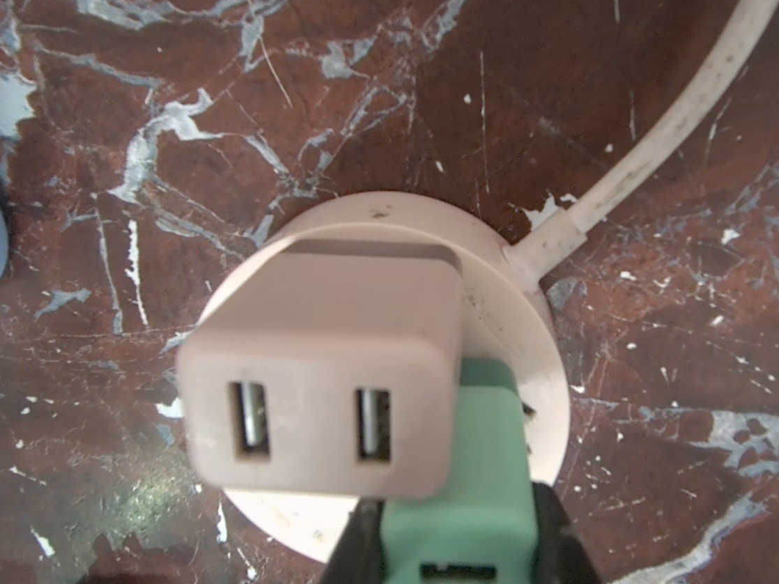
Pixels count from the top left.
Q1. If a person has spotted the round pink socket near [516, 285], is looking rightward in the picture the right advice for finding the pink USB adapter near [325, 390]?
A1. No

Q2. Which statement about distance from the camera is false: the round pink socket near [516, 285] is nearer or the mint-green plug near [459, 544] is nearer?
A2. The round pink socket is nearer

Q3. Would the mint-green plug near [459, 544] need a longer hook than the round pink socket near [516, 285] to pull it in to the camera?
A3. No

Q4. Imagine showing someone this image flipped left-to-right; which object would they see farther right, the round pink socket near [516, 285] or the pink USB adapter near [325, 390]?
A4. The pink USB adapter

